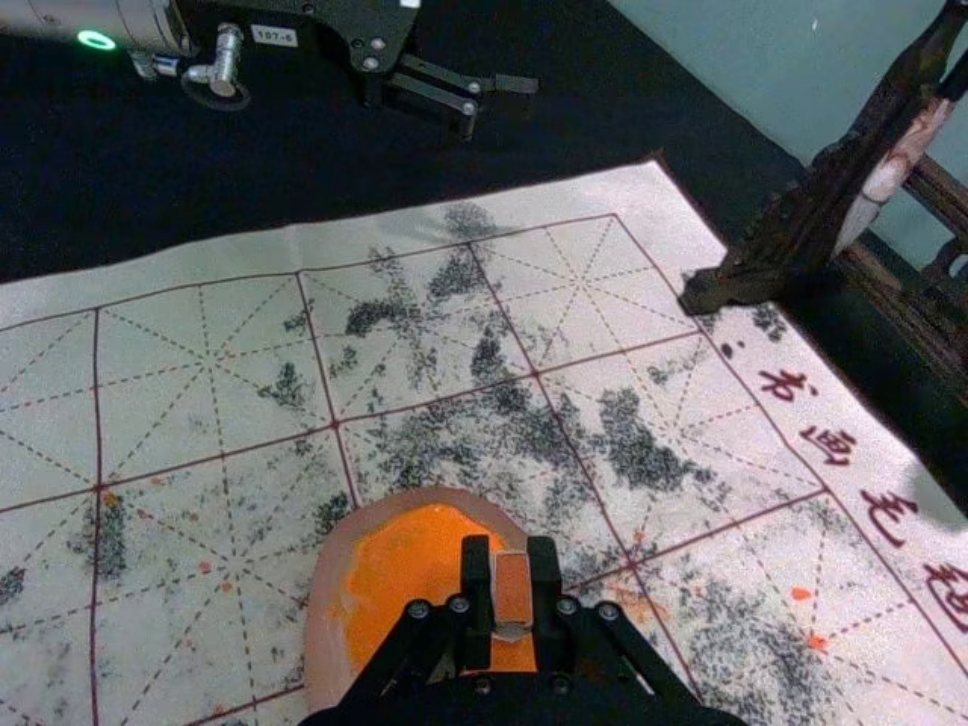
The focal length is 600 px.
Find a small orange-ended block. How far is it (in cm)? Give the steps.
Pixel: (511, 567)
Edges: (512, 552), (512, 637)
Size in the image = 637 − 552 = 85 px
Real size ≈ 2.1 cm
Depth = focal length × real size ÷ size in the image = 600 × 2.1 ÷ 85 = 14.8 cm
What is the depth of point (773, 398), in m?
0.293
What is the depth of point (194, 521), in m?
0.238
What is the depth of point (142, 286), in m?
0.308
